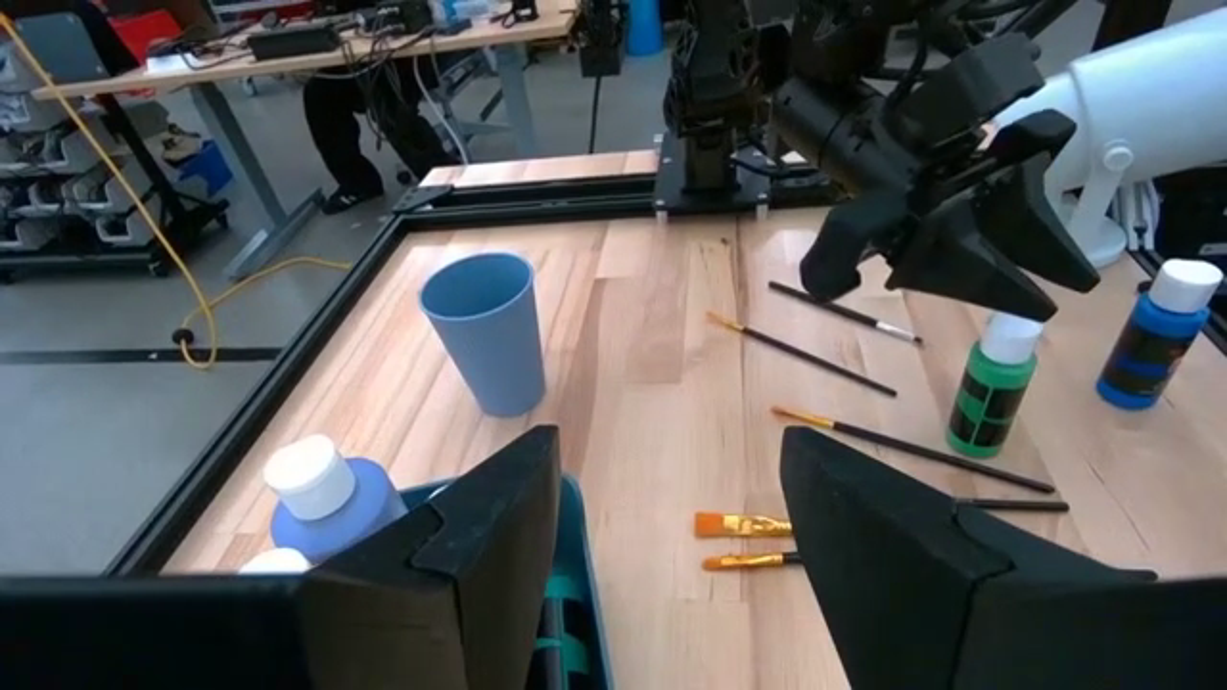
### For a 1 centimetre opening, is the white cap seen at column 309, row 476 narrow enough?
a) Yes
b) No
b

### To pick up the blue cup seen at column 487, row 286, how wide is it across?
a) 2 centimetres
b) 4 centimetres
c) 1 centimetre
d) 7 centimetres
d

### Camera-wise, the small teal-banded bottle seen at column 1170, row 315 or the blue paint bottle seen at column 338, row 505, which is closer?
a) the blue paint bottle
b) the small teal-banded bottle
a

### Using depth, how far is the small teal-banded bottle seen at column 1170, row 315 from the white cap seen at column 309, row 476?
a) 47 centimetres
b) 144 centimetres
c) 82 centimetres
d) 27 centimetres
a

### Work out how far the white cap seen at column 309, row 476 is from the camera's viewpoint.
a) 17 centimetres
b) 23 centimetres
b

